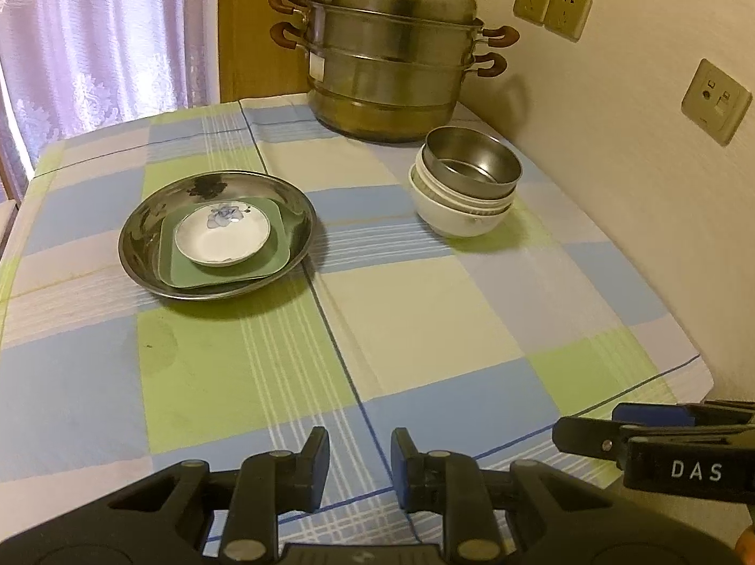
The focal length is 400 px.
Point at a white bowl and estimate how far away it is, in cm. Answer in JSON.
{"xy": [451, 223], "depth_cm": 41.6}
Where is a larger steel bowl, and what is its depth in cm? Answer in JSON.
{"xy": [141, 230], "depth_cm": 38.2}
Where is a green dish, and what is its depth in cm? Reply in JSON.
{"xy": [177, 271], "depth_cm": 38.4}
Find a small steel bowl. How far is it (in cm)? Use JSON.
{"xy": [463, 158], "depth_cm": 43.7}
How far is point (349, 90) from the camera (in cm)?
51.1
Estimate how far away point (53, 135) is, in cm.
111.1
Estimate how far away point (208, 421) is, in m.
0.301
